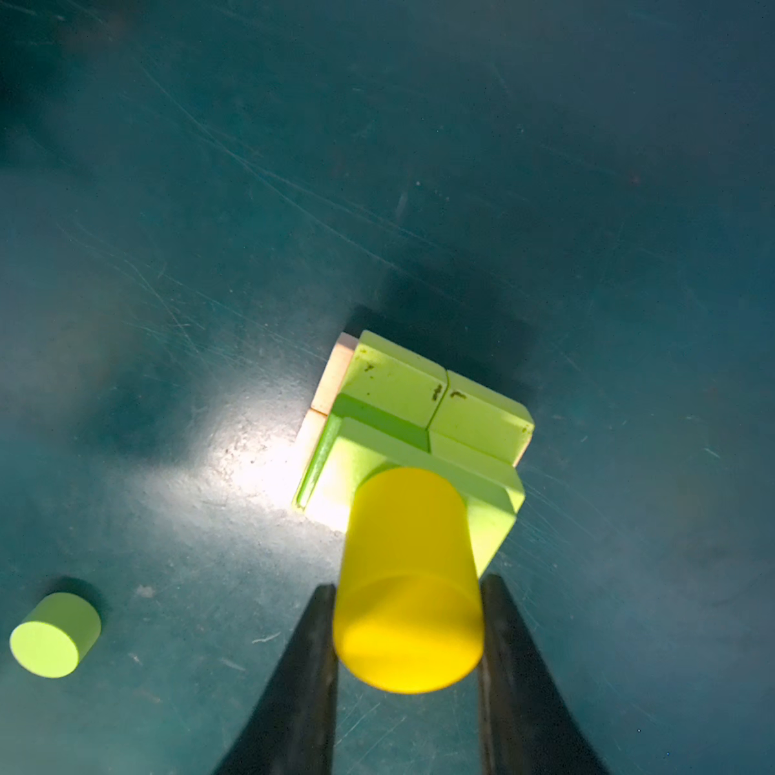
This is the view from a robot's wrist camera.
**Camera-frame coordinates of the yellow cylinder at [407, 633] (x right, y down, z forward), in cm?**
(0.3, 4.7, 7.9)

